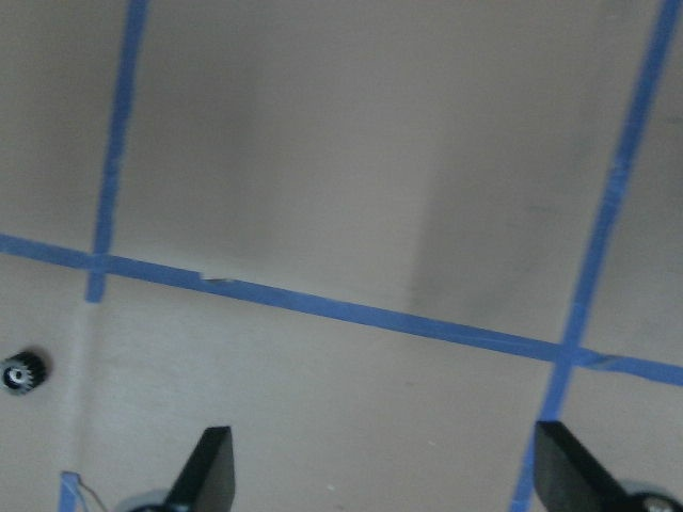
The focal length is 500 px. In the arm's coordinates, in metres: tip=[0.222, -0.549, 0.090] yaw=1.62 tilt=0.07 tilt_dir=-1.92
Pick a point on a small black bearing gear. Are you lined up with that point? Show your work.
Small black bearing gear: at (22, 370)
Going straight down, the gripper lands at: (379, 351)
Gap right in the image ≈ -0.193 m
Gap up in the image ≈ -0.010 m
Image right, in the arm's axes = (cos(yaw), sin(yaw)) = (cos(1.62), sin(1.62)) = (-0.049, 0.999)
Image up, in the arm's axes = (-sin(yaw), cos(yaw)) = (-0.999, -0.049)
Move = gap right × image right + gap up × image up = -0.193 × (-0.049, 0.999) + (-0.010) × (-0.999, -0.049) = (0.019, -0.192) m
Goal = tip + move = (0.222, -0.549) + (0.019, -0.192) = (0.241, -0.741) m
Length of the move = √(0.019² + (-0.192)²) = 0.193 m
Lined up (within 0.02 m)? 0.193 ≥ 0.02, so no
